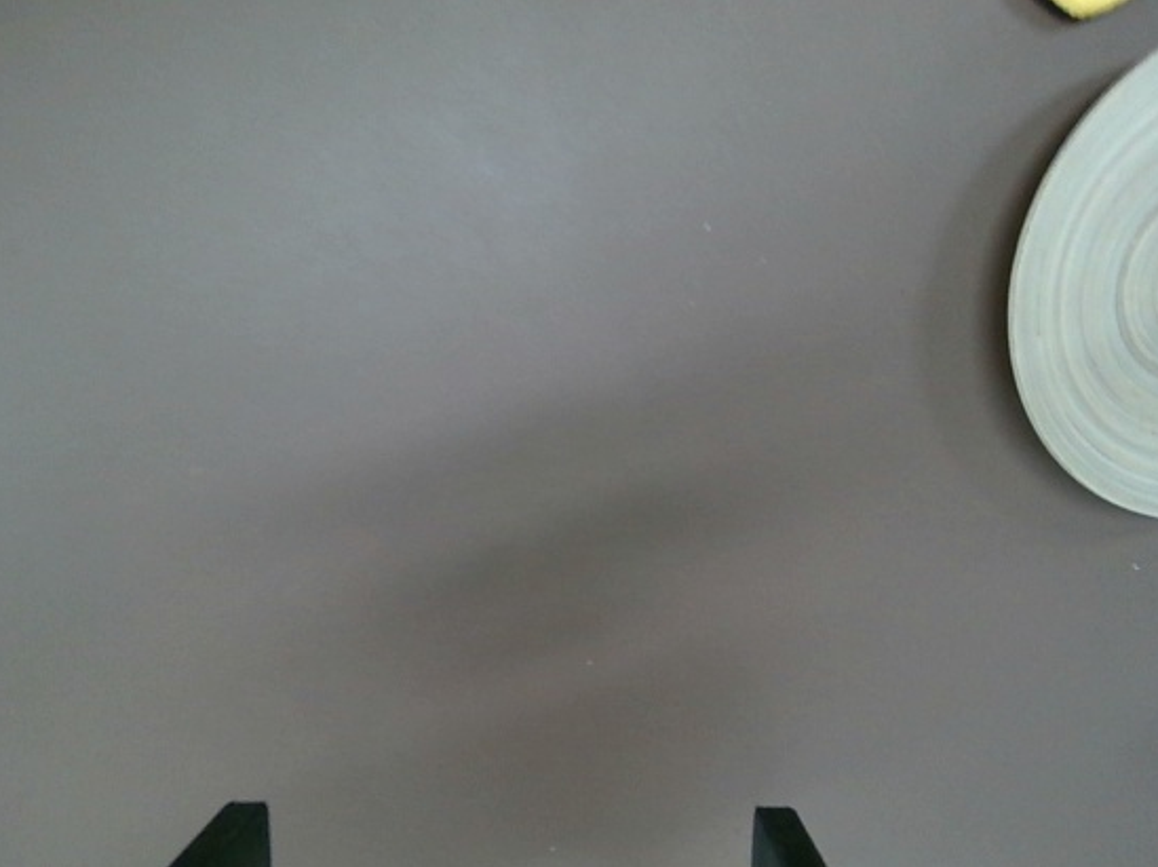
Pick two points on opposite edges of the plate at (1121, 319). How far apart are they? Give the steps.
True size ≈ 25.1 cm
Edges: (1122, 79), (1122, 505)
Apparent size = 505 - 79 = 426 px
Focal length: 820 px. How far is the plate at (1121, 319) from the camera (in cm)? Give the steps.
Depth = focal length × true size / apparent size = 820 × 25.1 / 426 = 48.3 cm
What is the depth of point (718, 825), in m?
0.60
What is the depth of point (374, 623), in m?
0.54
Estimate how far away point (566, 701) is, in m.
0.56
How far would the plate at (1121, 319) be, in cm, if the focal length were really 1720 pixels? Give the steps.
Depth = focal length × true size / apparent size = 1720 × 25.1 / 426 = 101.3 cm
